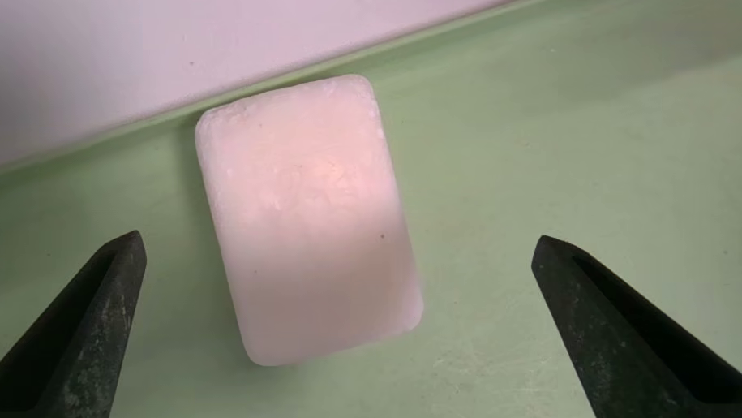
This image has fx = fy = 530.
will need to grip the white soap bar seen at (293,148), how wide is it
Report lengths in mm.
Approx. 59 mm
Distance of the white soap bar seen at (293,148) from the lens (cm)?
Approx. 17 cm
